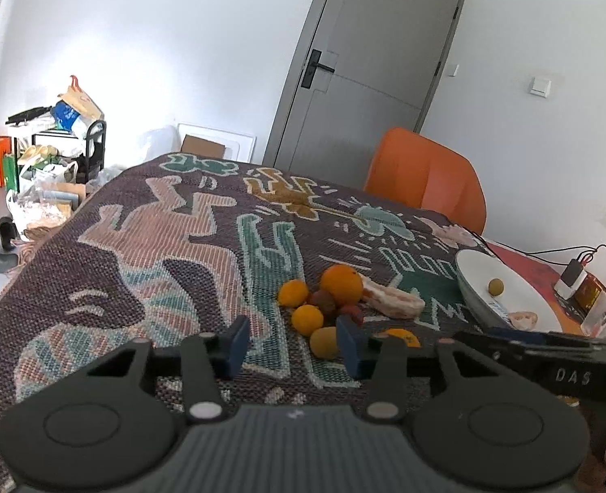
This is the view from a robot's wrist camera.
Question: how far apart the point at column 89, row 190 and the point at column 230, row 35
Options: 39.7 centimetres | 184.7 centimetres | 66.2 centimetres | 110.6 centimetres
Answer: 110.6 centimetres

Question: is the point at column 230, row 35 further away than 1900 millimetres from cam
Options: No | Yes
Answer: No

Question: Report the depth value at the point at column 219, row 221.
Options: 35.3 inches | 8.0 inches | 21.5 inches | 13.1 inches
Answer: 13.1 inches

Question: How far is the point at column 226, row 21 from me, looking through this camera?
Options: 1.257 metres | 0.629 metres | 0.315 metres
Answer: 1.257 metres

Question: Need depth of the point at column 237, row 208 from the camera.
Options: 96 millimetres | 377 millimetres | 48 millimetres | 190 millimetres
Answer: 377 millimetres

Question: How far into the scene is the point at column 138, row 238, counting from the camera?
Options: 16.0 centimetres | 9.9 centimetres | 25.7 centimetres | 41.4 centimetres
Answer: 25.7 centimetres

